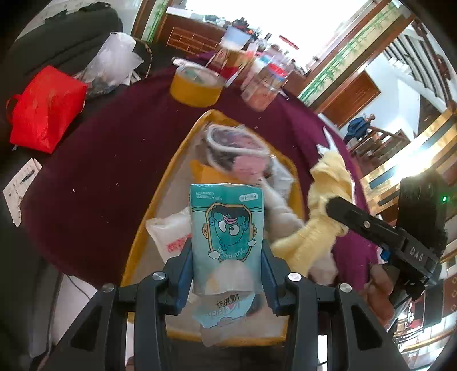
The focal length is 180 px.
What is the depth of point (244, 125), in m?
0.361
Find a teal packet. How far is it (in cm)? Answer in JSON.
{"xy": [226, 213], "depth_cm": 10.2}
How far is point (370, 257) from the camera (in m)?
0.402
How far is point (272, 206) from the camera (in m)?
0.179
